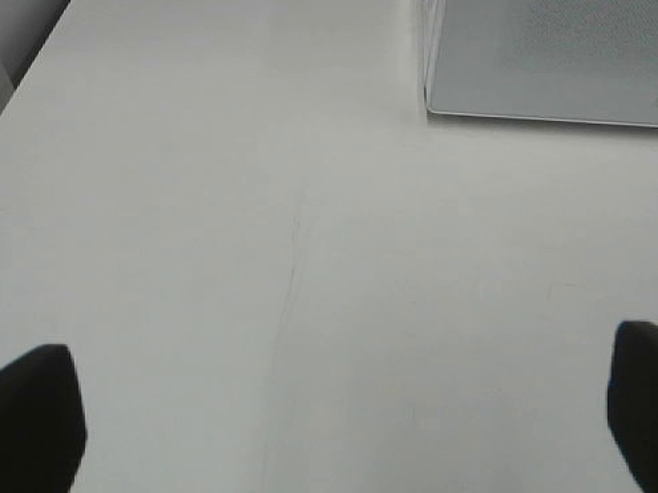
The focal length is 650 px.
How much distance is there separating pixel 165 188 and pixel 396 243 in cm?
19.1

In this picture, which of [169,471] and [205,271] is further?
[205,271]

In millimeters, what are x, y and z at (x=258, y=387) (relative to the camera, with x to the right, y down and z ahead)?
(-44, 89, 420)

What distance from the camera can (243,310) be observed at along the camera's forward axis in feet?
1.50

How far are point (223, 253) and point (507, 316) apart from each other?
208 mm

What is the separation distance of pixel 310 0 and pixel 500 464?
51.1 cm

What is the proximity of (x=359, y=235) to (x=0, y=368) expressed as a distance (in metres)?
0.26

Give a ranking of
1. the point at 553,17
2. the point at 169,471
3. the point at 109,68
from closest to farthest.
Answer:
the point at 169,471 < the point at 553,17 < the point at 109,68

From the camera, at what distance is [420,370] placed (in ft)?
1.40

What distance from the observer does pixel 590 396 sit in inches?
16.20

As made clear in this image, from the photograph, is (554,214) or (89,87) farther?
(89,87)

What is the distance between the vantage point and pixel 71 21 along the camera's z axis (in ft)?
2.22

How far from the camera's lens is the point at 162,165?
545 millimetres

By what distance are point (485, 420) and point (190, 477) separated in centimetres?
17.7

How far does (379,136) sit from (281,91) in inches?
4.26

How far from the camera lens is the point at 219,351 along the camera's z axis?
437 millimetres

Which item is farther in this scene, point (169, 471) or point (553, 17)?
point (553, 17)

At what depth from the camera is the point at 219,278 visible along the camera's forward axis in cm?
47.3

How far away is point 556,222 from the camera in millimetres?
497

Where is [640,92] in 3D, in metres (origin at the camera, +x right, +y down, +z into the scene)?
(0.250, -0.124, 0.519)

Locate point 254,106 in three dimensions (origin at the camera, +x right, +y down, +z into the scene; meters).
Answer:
(-0.067, -0.126, 0.589)

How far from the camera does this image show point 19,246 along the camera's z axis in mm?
496

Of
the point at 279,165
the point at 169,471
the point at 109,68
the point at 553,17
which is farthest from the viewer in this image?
the point at 109,68
